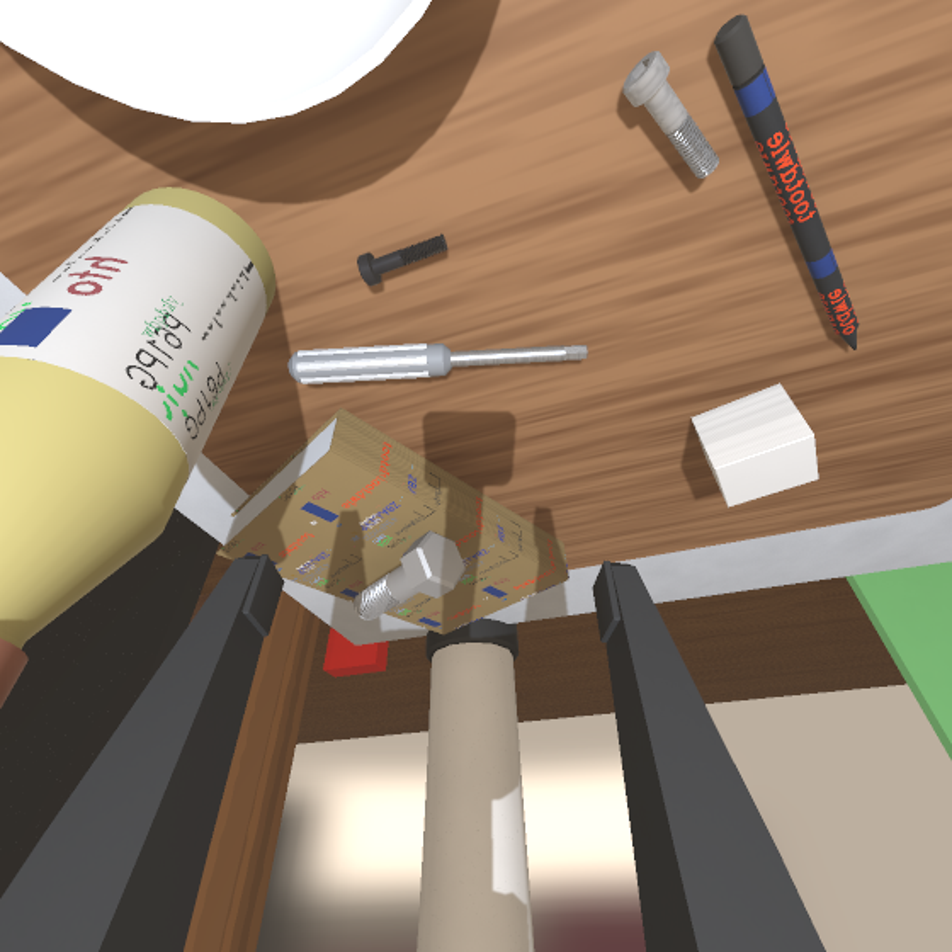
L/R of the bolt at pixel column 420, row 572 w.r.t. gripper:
left
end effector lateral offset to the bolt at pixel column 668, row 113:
0.067 m to the right
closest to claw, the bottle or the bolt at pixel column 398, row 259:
the bottle
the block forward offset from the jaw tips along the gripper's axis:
0.094 m
